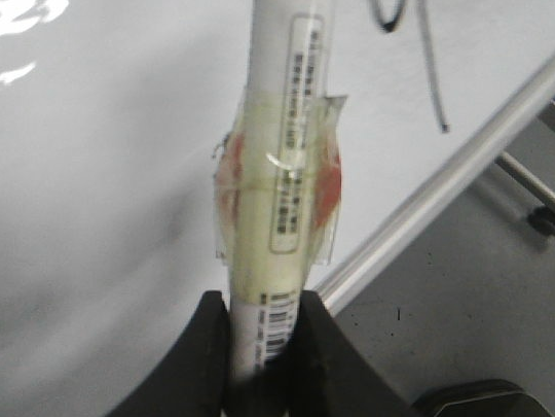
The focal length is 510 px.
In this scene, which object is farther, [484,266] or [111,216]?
[484,266]

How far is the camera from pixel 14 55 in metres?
0.127

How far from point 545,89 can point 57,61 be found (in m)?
0.243

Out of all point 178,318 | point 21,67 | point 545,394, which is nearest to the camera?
point 21,67

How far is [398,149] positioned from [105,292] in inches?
5.40

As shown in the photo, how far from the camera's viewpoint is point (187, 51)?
154 millimetres

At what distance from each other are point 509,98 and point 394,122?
82 millimetres

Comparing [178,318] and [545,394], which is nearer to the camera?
[178,318]

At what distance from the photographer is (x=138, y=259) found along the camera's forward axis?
0.171m

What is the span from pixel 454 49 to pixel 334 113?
0.154 meters

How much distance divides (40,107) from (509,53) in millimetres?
216

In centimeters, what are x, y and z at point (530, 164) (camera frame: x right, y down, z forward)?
(57.7, -10.2, 118.2)

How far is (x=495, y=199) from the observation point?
1.167 metres

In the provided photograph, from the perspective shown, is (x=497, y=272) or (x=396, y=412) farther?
(x=497, y=272)

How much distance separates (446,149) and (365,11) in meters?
0.088

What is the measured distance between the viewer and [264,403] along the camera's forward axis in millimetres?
103

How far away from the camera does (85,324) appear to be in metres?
0.168

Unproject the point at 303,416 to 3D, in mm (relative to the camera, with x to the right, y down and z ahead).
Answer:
(5, 37, 93)

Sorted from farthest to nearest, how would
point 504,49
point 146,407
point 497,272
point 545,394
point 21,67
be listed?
point 497,272, point 545,394, point 504,49, point 21,67, point 146,407

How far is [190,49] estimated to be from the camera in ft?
0.508

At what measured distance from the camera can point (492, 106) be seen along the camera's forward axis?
256 mm

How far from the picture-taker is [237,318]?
9.9 centimetres

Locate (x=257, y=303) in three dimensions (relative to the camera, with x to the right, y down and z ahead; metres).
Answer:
(-0.004, 0.018, 0.097)
